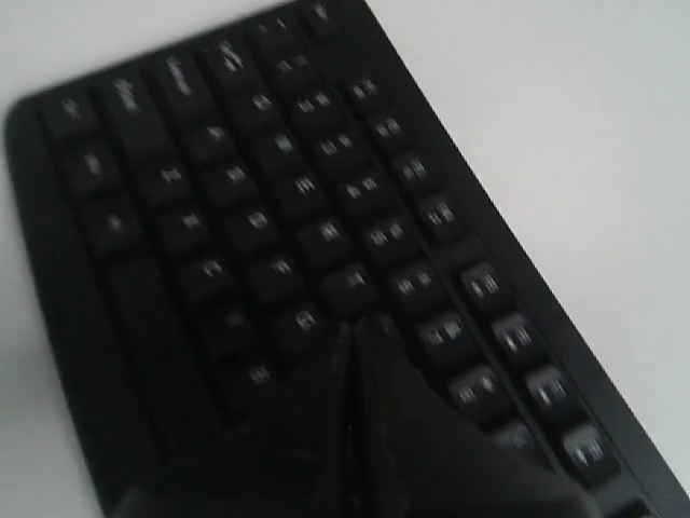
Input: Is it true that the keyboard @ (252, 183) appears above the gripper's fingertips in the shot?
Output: Yes.
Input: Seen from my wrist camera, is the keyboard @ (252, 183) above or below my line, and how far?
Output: 0.029 meters up in the tool frame.
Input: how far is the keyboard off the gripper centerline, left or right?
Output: About 0.031 meters left, I think.
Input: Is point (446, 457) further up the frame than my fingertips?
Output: No.
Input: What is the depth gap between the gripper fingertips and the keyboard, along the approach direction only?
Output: About 0.069 meters.
